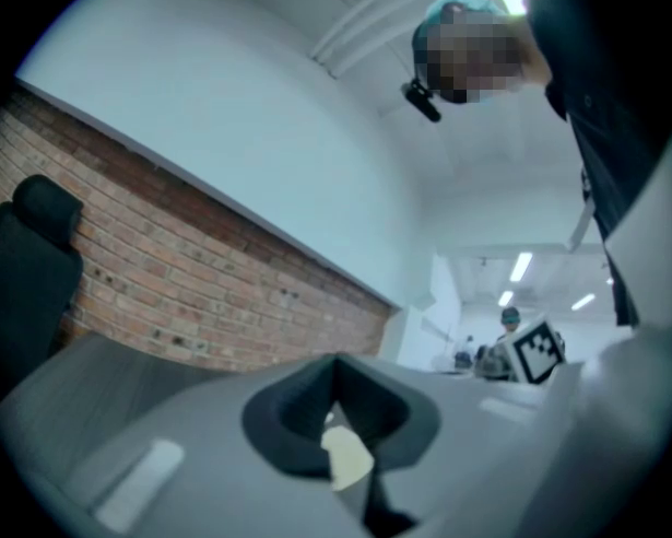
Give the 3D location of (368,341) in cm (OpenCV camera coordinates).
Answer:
(27.3, 60.3, 128.2)

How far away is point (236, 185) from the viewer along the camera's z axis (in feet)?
1.66

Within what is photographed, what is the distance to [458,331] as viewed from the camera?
4473mm

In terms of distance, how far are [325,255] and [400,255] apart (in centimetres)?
84.9

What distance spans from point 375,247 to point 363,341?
0.74 meters

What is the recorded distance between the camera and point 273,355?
726 mm

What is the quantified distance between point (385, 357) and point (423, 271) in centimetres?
86.3

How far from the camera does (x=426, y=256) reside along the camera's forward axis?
147.5 cm

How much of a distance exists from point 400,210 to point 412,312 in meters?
0.95

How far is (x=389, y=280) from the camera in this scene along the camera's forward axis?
1237 mm

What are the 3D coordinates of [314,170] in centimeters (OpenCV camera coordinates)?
(-10.7, -49.5, 74.7)

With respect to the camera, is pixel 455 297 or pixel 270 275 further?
pixel 455 297

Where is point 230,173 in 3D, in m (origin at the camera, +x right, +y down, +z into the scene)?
(-0.380, -0.348, 0.484)

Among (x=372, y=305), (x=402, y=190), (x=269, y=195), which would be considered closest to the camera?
(x=269, y=195)

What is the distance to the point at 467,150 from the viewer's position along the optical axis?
1.37 m

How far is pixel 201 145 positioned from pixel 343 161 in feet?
2.46

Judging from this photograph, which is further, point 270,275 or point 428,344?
point 428,344

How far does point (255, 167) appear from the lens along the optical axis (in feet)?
1.80

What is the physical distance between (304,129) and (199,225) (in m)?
0.69

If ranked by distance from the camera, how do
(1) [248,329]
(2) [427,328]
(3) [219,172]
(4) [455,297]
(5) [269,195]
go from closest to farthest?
(3) [219,172] → (5) [269,195] → (1) [248,329] → (2) [427,328] → (4) [455,297]

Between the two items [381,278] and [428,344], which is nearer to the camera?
[381,278]

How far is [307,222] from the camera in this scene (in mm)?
726

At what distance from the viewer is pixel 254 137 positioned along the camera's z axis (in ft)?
1.74
